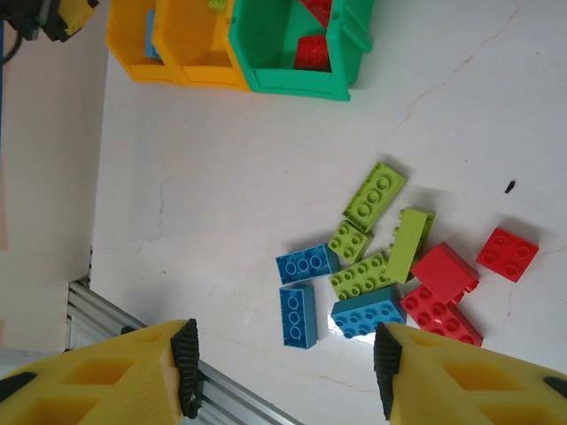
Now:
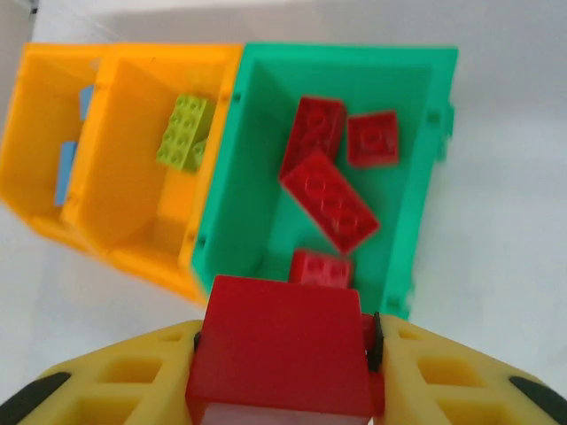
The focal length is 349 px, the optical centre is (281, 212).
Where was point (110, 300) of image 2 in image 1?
[184, 120]
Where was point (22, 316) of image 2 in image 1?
[129, 150]
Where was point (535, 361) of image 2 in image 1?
[446, 73]
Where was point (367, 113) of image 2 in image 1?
out of view
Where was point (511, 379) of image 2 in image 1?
on the gripper
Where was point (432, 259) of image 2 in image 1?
[386, 26]
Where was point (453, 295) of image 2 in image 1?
[398, 46]
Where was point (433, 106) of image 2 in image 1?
out of view
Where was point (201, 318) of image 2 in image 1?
[243, 112]
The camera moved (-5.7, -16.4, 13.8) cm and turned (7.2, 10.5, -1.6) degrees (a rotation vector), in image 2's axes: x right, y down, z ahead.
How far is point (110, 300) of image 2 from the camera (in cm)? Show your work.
Same point in image 1: (184, 120)
Lens distortion: small
Corrected for the turn = (184, 120) rotated by (-7.2, -10.5, 1.6) degrees = (116, 157)
Disparity in y = 157 - 300 = -143 px
Pixels from centre = 157 - 212 = -55 px
Depth = (focal length * move down - pixels from centre * move ahead) / disparity = (349 * (-16.4) - (-55) * 13.8) / (-143) = (-5723.6 - (-759)) / (-143) = -4964.6 / (-143) = 34.7 cm
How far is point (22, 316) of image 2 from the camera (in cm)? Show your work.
Same point in image 1: (129, 150)
Lens distortion: small
Corrected for the turn = (129, 150) rotated by (-7.2, -10.5, 1.6) degrees = (50, 185)
Disparity in y = 185 - 316 = -131 px
Pixels from centre = 185 - 212 = -27 px
Depth = (focal length * move down - pixels from centre * move ahead) / disparity = (349 * (-16.4) - (-27) * 13.8) / (-131) = (-5723.6 - (-372.6)) / (-131) = -5351 / (-131) = 40.8 cm
